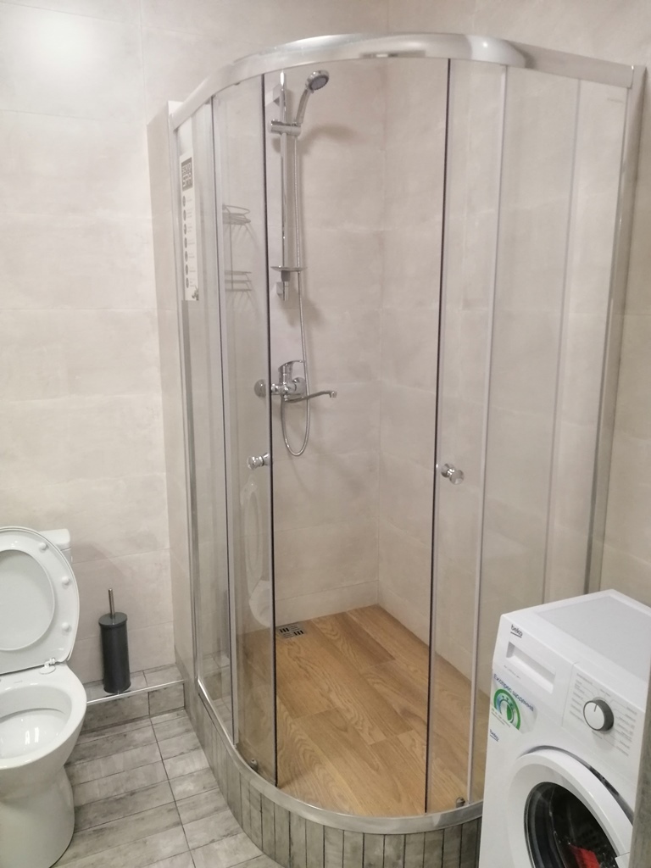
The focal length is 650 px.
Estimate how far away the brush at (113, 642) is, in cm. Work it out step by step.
Edges: (110, 588), (117, 694)
Actual size across the view ≈ 39.1 cm
Size in the image = √((117 - 110)² + (694 - 588)²) = 106 px
Depth = focal length · actual size / size in the image = 650 · 39.1 / 106 = 239.8 cm
